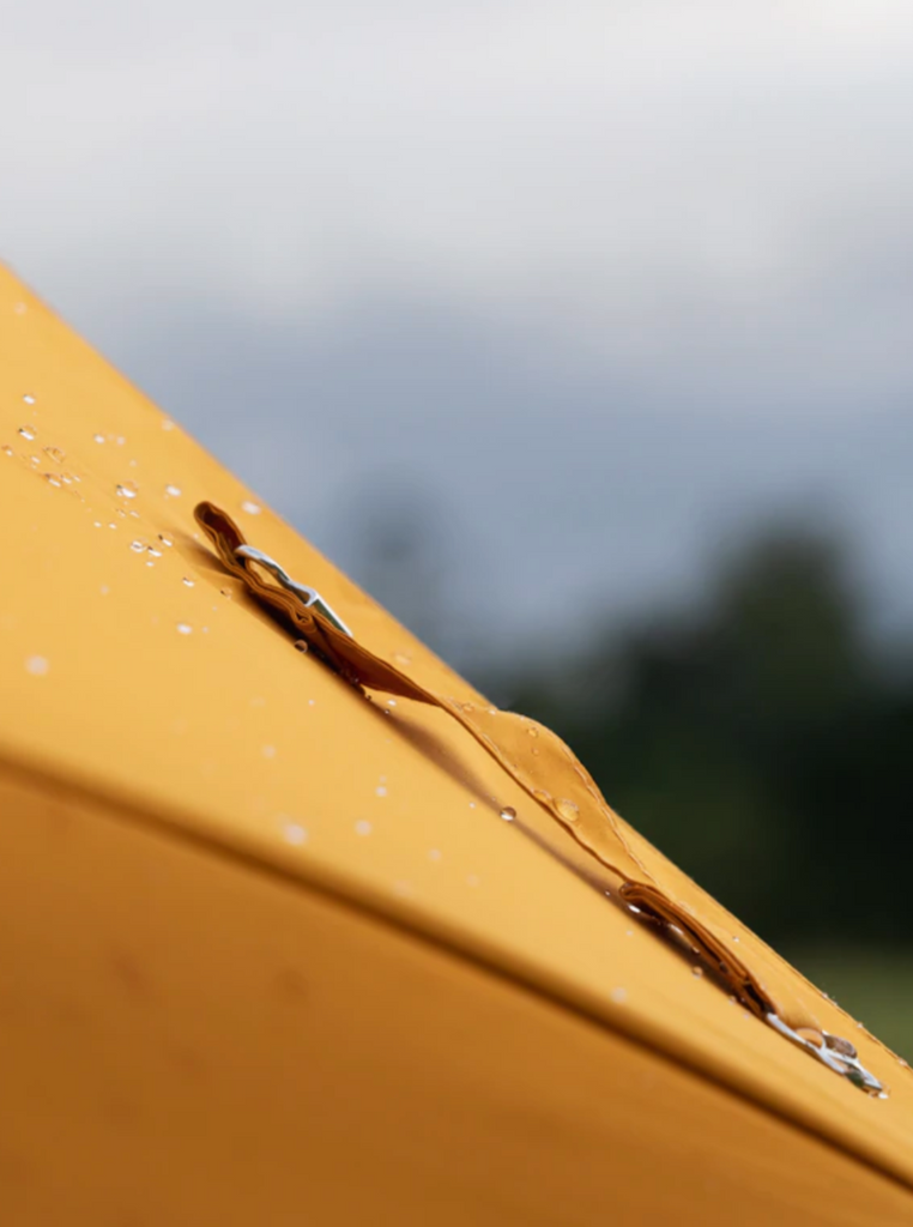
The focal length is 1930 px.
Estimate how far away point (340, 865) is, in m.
0.318
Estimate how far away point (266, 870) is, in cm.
31.5
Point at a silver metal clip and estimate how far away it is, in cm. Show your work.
Position in the image: (294, 586)
Opposite edges: (240, 545), (354, 635)
Size in pixels = √((354 - 240)² + (635 - 545)²) = 145 px
Real size ≈ 3.0 cm
Distance from the camera = focal length · real size / size in pixels = 1930 · 3.0 / 145 = 39.9 cm
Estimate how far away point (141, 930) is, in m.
0.313
